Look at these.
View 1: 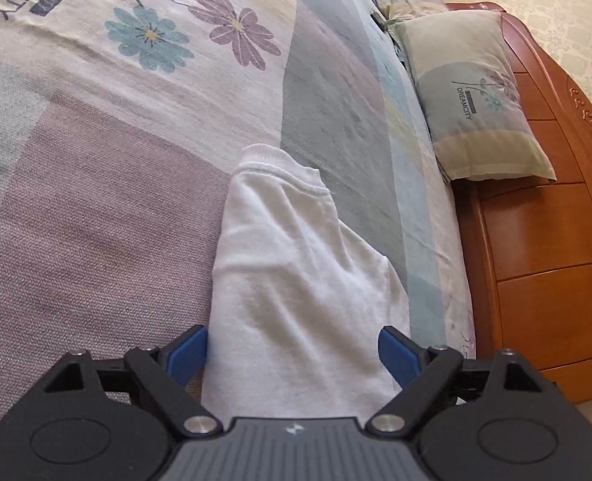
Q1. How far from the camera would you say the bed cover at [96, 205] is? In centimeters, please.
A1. 12.7

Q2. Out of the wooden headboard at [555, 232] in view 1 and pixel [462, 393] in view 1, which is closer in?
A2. pixel [462, 393] in view 1

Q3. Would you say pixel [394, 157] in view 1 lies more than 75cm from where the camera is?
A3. no

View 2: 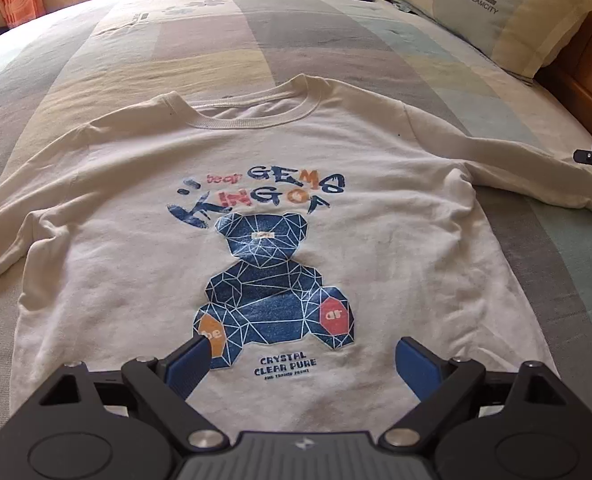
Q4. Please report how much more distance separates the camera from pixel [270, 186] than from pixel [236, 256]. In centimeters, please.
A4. 4.7

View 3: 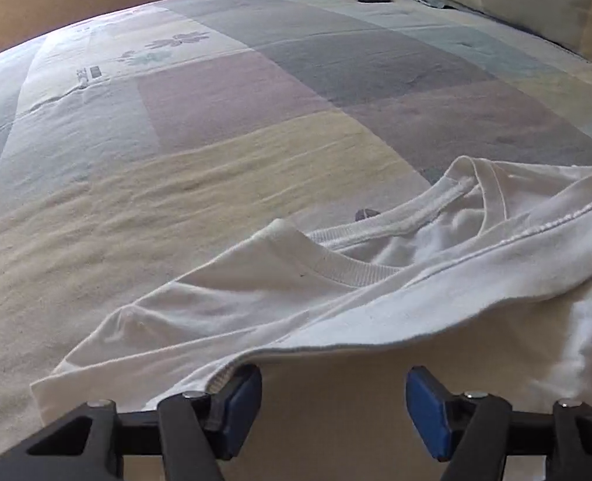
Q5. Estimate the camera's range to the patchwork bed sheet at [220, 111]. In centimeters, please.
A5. 41.1

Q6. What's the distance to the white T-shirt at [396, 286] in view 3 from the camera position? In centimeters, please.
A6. 22.0

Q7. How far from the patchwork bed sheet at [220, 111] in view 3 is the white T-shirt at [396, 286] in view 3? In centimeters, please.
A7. 27.4

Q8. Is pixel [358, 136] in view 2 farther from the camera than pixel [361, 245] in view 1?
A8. yes

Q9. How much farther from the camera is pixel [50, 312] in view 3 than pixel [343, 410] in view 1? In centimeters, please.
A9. 3.9

